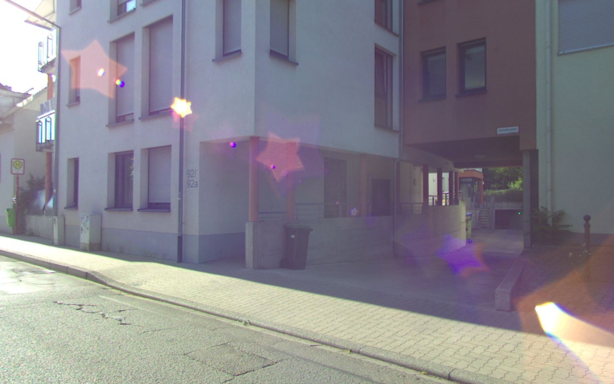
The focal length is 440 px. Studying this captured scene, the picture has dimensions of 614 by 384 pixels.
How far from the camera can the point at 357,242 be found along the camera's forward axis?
1192 cm

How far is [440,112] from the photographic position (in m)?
12.8

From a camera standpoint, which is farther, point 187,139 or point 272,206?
point 272,206

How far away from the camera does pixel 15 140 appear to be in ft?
61.2

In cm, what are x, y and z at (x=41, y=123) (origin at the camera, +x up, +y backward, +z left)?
(250, -1650, 993)

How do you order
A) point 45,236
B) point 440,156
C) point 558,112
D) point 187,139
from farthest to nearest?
point 45,236, point 440,156, point 558,112, point 187,139

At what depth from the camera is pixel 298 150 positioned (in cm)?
993

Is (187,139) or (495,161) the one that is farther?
(495,161)

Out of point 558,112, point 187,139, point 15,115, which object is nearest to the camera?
point 187,139

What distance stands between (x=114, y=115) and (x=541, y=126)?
11641mm

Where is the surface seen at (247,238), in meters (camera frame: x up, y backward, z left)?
(-1.12, -10.96, 1.47)

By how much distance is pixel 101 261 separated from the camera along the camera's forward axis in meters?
12.0

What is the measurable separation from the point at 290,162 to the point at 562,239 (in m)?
6.86

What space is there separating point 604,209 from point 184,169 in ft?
32.2

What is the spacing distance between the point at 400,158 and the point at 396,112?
139 cm

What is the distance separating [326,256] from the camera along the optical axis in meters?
10.8

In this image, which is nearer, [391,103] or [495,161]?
[391,103]

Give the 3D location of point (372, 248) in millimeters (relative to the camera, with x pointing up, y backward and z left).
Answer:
(-1558, -12484, -1869)

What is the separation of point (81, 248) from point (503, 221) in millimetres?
39394

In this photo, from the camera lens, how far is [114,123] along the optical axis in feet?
41.8

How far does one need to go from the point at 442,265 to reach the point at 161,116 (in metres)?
9.96

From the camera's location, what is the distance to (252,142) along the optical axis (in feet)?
28.8

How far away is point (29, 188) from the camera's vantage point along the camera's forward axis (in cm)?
1865
